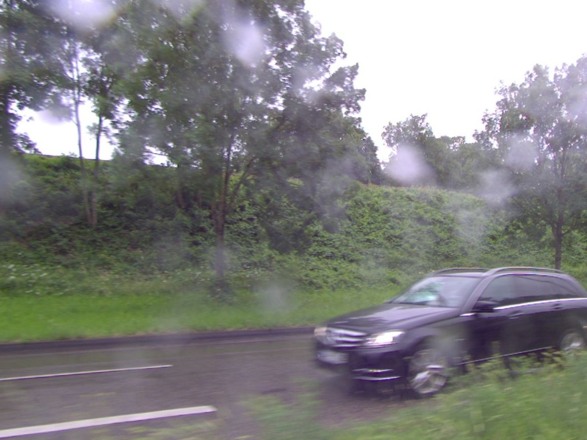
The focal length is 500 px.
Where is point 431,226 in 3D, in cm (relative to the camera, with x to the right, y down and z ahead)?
(775, 34, 2725)

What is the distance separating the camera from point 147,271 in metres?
17.2

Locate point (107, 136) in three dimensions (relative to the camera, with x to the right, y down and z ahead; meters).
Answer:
(-4.59, -1.97, 13.00)

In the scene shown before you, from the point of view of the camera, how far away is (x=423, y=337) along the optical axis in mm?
5580

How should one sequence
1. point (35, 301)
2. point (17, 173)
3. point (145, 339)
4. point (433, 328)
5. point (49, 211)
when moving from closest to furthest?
point (433, 328)
point (145, 339)
point (35, 301)
point (49, 211)
point (17, 173)

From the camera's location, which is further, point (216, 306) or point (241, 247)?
point (241, 247)

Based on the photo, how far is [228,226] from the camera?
23.3m

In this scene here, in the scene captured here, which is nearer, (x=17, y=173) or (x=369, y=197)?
(x=17, y=173)

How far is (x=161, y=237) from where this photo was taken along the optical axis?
21.9 meters

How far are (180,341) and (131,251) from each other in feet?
32.7

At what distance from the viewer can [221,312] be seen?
42.2ft

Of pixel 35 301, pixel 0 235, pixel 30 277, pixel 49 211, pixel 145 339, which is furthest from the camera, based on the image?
pixel 49 211

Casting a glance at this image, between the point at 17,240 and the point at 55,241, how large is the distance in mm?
1413

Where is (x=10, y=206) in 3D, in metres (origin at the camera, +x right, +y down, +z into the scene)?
(-11.18, -0.47, 20.91)

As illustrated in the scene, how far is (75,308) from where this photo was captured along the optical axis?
1350 centimetres

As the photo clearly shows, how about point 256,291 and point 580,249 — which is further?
point 580,249

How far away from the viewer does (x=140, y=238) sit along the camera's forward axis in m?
21.3

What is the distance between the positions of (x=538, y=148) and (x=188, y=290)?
15953mm

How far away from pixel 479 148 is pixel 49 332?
1764 centimetres

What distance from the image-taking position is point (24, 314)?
1235cm

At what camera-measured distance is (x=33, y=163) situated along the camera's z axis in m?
21.5

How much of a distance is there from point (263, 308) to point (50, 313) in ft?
16.9

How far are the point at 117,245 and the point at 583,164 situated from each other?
19.4 meters
